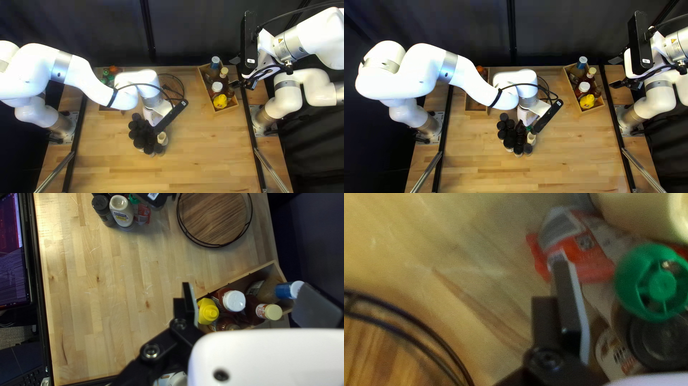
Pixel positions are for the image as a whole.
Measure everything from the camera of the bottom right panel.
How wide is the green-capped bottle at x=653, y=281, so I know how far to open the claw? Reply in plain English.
Something like 3.3 centimetres.
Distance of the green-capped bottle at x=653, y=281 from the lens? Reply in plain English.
It's 17.6 centimetres away.
